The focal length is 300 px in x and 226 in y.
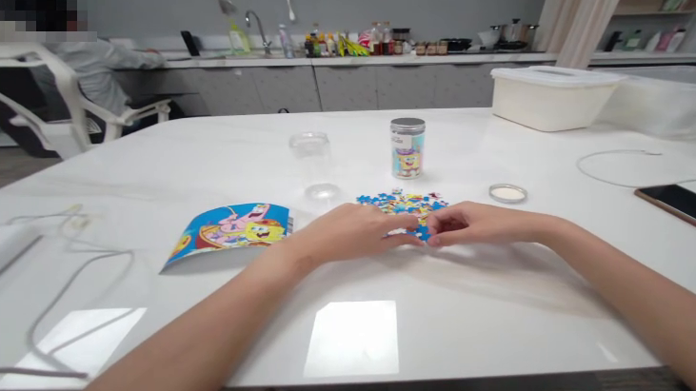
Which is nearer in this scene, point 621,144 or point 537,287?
point 537,287

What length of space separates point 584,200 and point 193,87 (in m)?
2.428

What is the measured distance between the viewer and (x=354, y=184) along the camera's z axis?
502mm

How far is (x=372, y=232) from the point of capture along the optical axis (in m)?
0.288

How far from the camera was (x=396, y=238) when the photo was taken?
0.317 meters

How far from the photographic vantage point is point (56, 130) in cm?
181.1

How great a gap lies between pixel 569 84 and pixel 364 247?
0.650 metres

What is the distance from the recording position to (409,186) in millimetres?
472

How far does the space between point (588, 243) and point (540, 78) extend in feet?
2.049

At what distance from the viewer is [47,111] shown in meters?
1.837

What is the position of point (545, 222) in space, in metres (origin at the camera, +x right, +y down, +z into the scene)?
(0.190, 0.035, 0.261)

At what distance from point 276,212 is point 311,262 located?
0.495ft

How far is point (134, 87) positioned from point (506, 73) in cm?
223.0

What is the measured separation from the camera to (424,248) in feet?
1.084

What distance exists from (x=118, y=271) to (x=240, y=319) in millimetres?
208

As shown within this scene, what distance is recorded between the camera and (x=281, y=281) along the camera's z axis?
267 millimetres

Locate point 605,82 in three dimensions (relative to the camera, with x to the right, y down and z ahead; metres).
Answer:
(0.549, -0.320, 0.549)

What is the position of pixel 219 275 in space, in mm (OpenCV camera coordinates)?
(-131, 113, 341)

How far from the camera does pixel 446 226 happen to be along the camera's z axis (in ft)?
1.162
